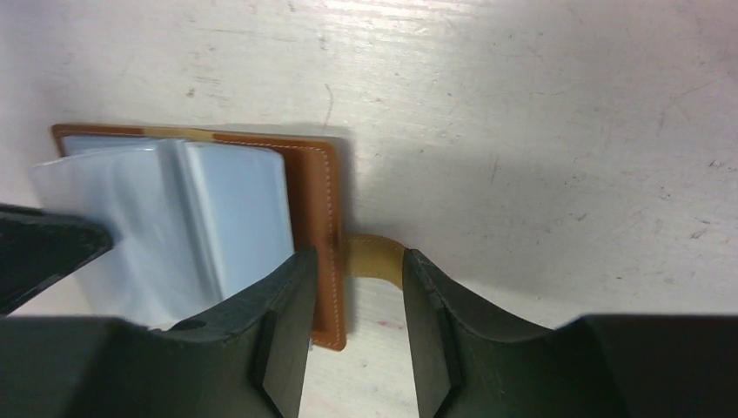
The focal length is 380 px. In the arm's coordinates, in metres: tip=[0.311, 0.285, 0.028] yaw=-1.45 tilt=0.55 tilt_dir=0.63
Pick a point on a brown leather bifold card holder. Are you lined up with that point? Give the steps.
Brown leather bifold card holder: pixel (308, 152)
Spot straight below the gripper: (370, 235)
Error right in the picture ~ -0.026 m
Error up in the picture ~ 0.036 m
Picture right, in the arm's axes = (cos(yaw), sin(yaw)) = (cos(-1.45), sin(-1.45)) = (0.121, -0.993)
Picture up, in the arm's axes = (-sin(yaw), cos(yaw)) = (0.993, 0.121)
Move = error right * picture right + error up * picture up = -0.026 * (0.121, -0.993) + 0.036 * (0.993, 0.121) = (0.033, 0.030) m
New position = tip + move = (0.311, 0.285) + (0.033, 0.030) = (0.344, 0.315) m
Length of the move = sqrt(0.033**2 + 0.030**2) = 0.045 m
Lined up (within 0.02 m)? 0.045 >= 0.02, so no
